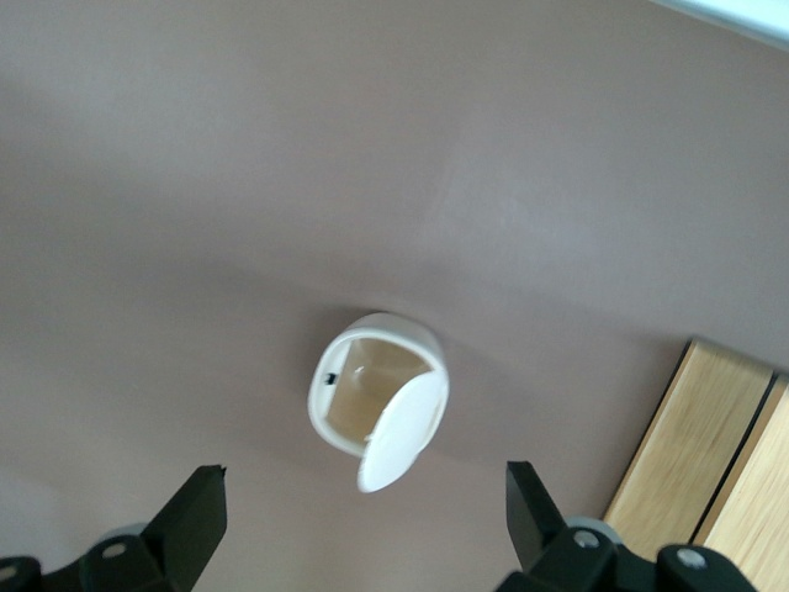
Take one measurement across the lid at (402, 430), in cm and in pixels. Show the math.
Physical size ≈ 12.3 cm
Endpoints: (371, 491), (434, 371)
Apparent size = √((434 - 371)² + (491 - 371)²) = 136 px
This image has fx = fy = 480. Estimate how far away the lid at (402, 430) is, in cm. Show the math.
Depth = focal length · physical size / apparent size = 480 · 12.3 / 136 = 43.4 cm
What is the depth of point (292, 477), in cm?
63.7
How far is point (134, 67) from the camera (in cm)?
58.1
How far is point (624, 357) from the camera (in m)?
0.575
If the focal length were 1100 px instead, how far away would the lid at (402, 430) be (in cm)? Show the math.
Depth = focal length · physical size / apparent size = 1100 · 12.3 / 136 = 99.5 cm
